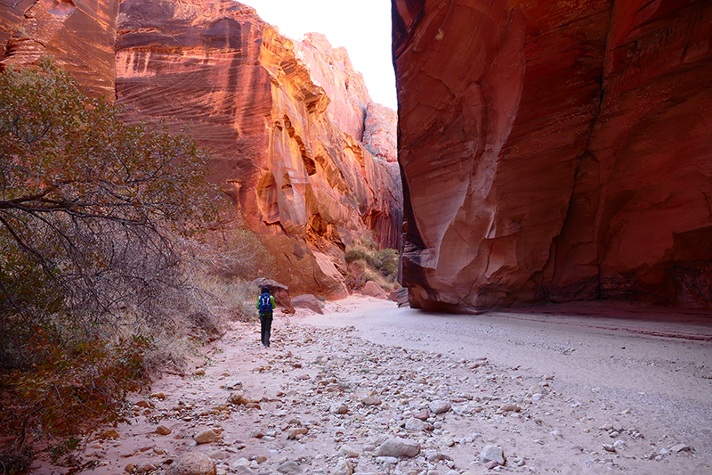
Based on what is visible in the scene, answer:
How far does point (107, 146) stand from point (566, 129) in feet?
29.0

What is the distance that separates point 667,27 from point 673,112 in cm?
150

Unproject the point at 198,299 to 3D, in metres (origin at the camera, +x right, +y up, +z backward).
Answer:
(-2.15, -0.85, -4.84)

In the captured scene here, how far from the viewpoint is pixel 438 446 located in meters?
2.81

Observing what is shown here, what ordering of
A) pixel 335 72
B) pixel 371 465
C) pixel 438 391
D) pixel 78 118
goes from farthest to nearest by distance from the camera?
1. pixel 335 72
2. pixel 438 391
3. pixel 78 118
4. pixel 371 465

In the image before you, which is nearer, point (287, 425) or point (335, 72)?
point (287, 425)

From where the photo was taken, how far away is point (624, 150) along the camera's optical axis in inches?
304

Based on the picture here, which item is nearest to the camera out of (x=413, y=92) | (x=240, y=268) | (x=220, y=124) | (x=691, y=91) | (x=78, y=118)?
(x=78, y=118)

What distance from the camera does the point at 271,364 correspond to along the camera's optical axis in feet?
19.5

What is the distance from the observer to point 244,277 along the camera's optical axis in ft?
58.0

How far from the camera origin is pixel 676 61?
619cm

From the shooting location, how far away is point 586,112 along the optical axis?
788cm

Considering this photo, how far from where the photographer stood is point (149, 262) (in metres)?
3.95

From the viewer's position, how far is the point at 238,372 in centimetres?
548

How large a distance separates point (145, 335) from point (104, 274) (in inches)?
66.2

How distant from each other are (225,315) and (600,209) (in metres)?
9.78

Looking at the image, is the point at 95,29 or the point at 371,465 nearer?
the point at 371,465

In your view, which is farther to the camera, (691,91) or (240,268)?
(240,268)

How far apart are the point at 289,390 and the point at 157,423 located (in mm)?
1493

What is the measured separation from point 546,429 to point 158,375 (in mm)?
4663

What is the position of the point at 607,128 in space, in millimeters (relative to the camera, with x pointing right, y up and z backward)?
(5546, 2395, -7801)

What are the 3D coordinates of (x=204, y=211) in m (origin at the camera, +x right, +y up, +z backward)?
(-1.53, 0.26, -3.58)

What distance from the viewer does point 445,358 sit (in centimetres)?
584
